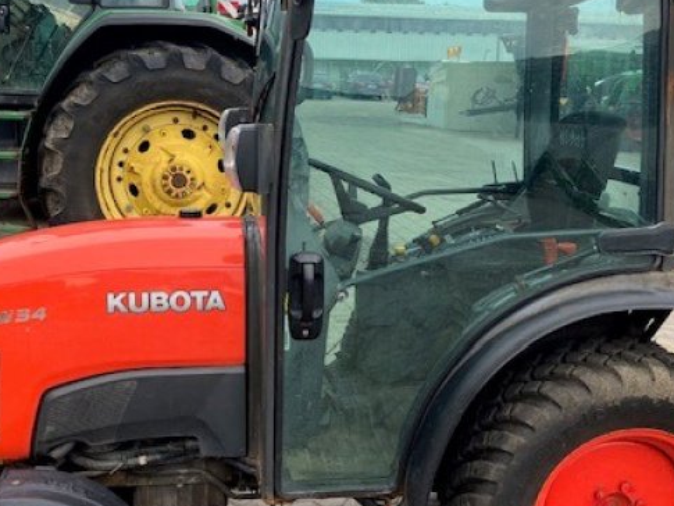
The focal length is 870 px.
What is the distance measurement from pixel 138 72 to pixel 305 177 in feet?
10.9

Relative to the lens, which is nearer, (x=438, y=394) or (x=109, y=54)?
(x=438, y=394)

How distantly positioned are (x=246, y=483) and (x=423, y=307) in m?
0.69

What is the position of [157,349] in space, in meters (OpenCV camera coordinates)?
(-0.45, 0.24, 2.16)

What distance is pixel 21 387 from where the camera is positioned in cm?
215

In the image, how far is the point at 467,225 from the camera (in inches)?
85.2

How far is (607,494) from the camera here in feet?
7.51

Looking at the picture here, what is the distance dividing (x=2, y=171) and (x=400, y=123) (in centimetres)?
387

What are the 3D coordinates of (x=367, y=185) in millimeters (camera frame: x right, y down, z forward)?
(75, -164, 2121)

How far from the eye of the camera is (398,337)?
2.19 m

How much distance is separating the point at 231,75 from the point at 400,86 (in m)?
3.28

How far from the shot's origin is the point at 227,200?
5331mm

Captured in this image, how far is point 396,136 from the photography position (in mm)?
2089

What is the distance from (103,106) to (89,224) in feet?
8.87

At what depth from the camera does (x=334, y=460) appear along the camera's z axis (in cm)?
222

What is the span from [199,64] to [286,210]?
335 centimetres

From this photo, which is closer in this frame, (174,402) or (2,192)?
(174,402)

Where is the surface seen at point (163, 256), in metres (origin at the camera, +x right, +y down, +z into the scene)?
(-0.44, 0.01, 2.21)

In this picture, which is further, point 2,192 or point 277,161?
point 2,192

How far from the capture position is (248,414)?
222 centimetres

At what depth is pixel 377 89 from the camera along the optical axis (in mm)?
2033
